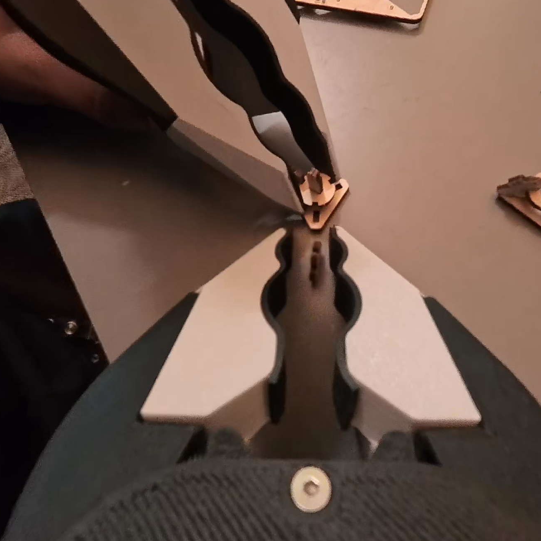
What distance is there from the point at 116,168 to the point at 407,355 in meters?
0.180

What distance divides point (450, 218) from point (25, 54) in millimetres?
189

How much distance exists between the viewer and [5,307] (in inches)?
10.35

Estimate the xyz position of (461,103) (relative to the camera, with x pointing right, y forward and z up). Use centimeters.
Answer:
(9.8, 15.5, 8.5)

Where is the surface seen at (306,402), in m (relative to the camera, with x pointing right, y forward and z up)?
(0.016, 0.141, -0.055)

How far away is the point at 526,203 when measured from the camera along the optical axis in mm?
134

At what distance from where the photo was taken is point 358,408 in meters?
0.072

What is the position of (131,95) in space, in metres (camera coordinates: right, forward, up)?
(-0.042, 0.108, 0.054)

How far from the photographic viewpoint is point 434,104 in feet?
0.518

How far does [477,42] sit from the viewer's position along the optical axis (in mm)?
160

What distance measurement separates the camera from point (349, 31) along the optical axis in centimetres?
17.9

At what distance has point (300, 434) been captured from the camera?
0.139m

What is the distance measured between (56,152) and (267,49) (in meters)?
0.141

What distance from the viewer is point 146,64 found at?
0.109 metres

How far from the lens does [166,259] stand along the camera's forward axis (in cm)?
17.2
